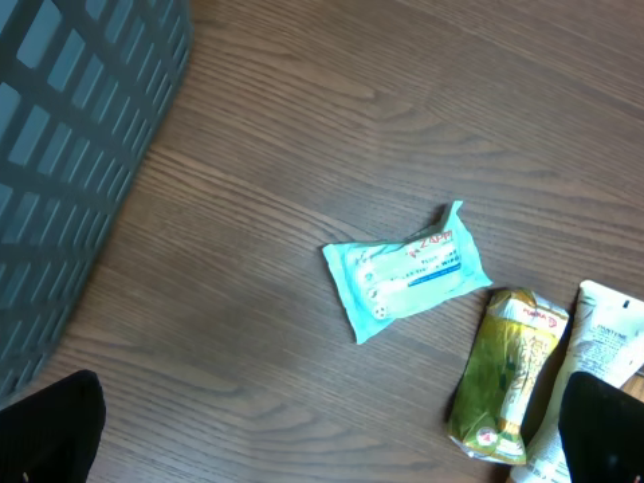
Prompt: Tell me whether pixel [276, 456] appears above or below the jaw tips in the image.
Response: Below

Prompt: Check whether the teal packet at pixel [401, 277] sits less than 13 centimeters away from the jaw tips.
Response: No

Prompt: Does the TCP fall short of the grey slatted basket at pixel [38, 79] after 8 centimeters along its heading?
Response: Yes

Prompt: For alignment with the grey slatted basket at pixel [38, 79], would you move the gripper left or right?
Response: left

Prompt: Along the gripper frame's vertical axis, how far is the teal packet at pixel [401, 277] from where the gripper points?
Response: Down: 10.6 centimeters

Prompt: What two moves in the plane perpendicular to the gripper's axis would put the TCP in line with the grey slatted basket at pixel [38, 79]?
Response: Left: 11.6 centimeters, then up: 5.5 centimeters

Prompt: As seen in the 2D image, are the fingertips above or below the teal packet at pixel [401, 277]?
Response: Below

